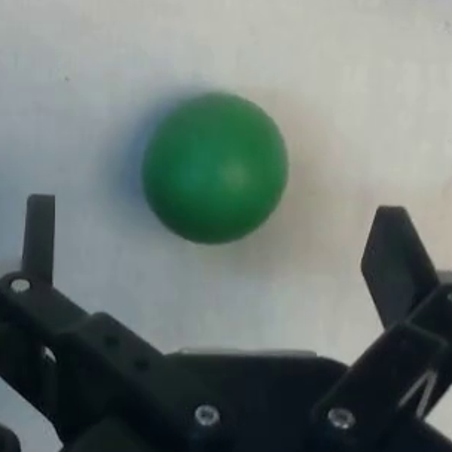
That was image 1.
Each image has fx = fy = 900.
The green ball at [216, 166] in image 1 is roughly 1.7 inches across.
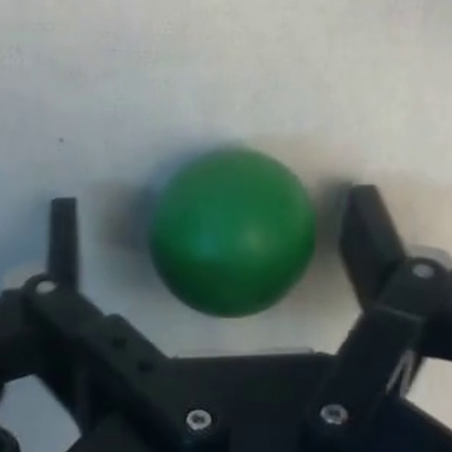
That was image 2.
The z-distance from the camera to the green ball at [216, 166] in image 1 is 10.0 inches.
